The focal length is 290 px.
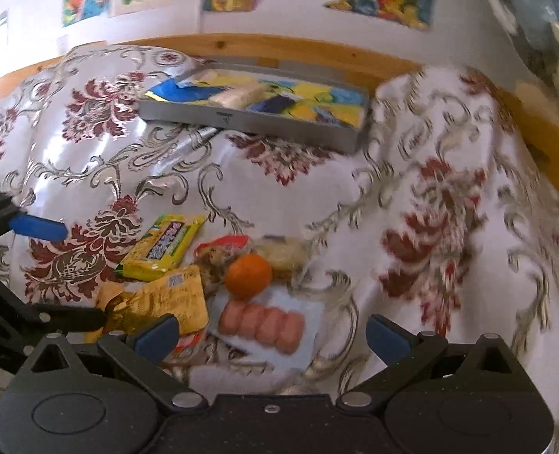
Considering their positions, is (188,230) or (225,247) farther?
(188,230)

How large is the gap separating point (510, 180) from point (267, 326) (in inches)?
11.67

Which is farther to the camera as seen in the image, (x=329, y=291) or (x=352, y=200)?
(x=352, y=200)

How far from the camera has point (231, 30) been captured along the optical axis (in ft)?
1.872

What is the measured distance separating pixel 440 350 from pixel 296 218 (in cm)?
24.3

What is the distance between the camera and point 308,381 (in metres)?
0.168

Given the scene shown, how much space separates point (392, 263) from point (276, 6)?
2.037ft

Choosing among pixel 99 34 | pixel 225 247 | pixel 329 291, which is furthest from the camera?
pixel 99 34

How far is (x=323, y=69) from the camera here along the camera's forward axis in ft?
1.745

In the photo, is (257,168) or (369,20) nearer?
(257,168)

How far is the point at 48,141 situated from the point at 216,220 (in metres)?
0.306

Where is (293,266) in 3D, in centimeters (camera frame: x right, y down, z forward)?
(1.2, 3.3, 24.4)

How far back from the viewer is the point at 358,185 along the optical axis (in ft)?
1.015

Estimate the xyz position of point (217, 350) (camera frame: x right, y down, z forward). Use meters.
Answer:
(-0.044, 0.088, 0.191)

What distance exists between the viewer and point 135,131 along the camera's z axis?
416 millimetres

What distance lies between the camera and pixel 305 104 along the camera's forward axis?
0.481 m

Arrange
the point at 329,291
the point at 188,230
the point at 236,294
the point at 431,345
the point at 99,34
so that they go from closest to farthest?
1. the point at 431,345
2. the point at 236,294
3. the point at 329,291
4. the point at 188,230
5. the point at 99,34

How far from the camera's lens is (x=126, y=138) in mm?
406

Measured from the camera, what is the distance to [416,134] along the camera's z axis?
0.341m

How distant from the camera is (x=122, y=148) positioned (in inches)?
15.68

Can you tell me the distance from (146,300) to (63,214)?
211mm

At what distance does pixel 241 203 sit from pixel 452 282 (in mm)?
236

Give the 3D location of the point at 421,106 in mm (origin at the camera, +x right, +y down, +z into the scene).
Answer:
(212, -183, 370)
